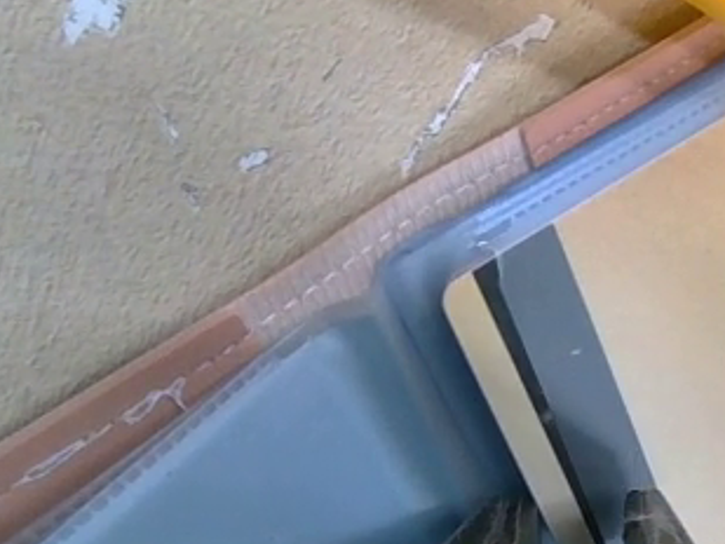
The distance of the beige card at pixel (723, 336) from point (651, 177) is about 3.0 cm.
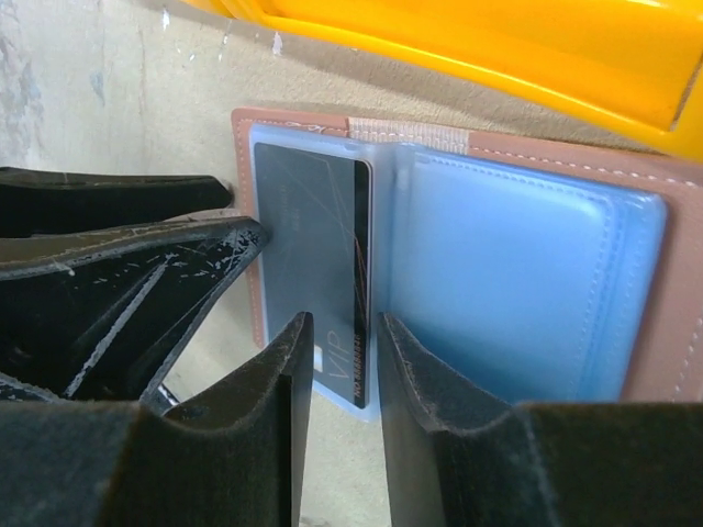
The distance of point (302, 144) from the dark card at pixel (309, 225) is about 2.6 cm.
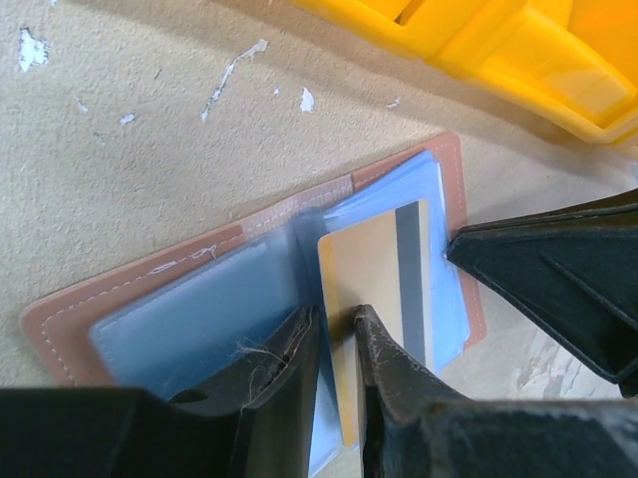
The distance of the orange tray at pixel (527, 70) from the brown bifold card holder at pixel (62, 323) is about 15.8 cm.
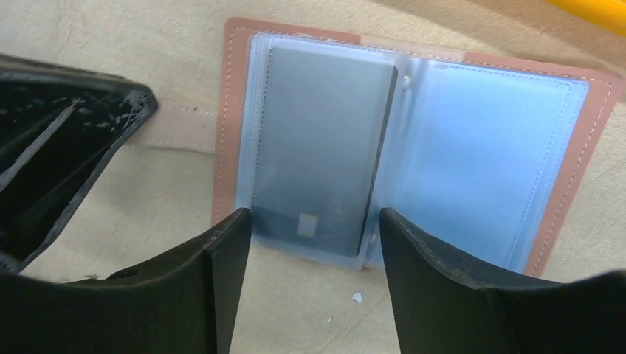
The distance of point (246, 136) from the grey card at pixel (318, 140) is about 3.5 cm.
